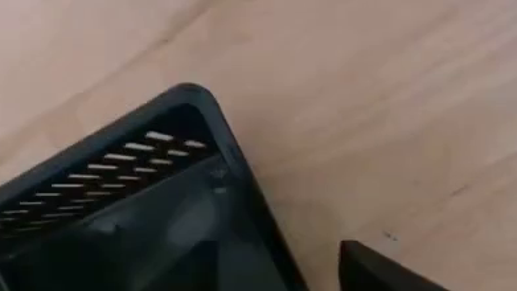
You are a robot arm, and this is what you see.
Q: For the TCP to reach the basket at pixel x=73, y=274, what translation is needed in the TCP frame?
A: left: 8.0 centimeters, down: 4.3 centimeters, forward: 6.3 centimeters
